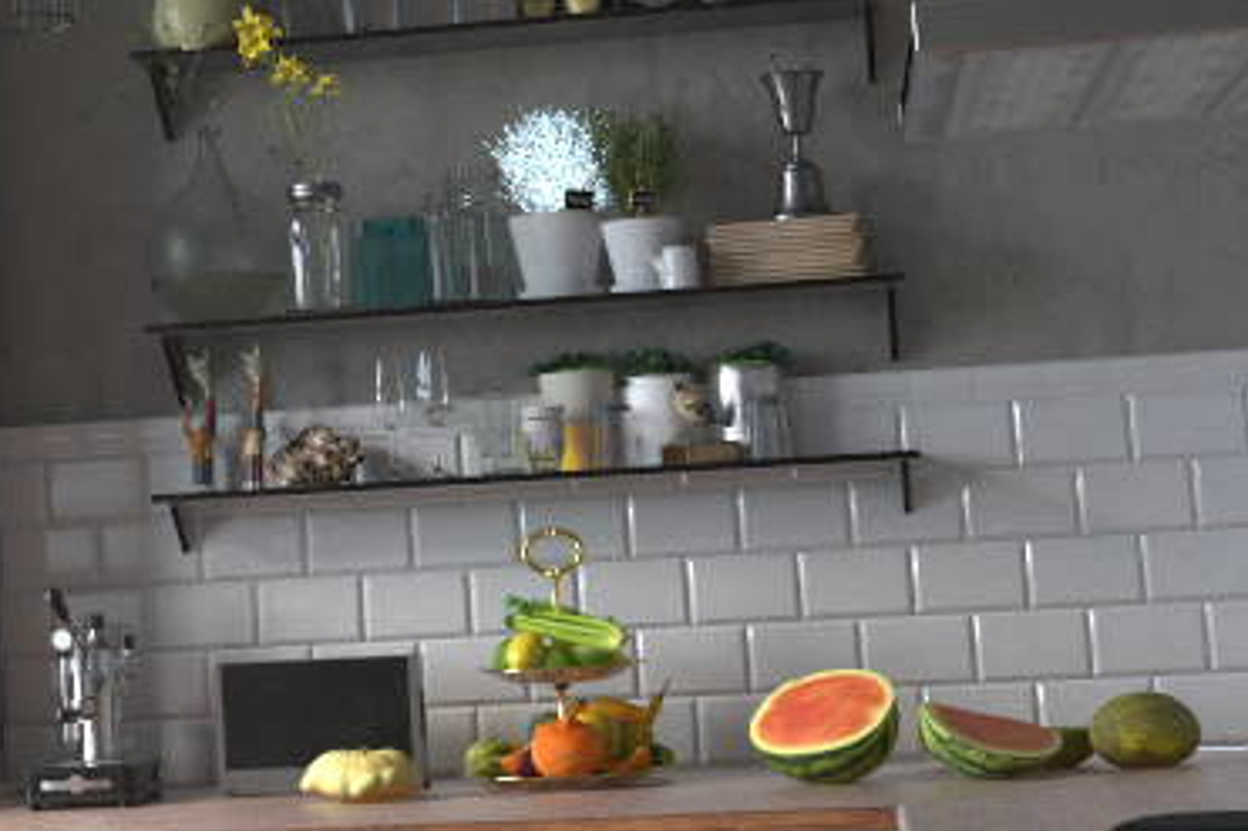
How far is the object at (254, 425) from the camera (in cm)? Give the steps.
Opposite edges: (254, 342), (254, 491)
Actual size ≈ 26.5 cm
Apparent size = 491 - 342 = 149 px
Focal length ≈ 2980 px
Distance from the camera = focal length × actual size / apparent size = 2980 × 26.5 / 149 = 530.0 cm
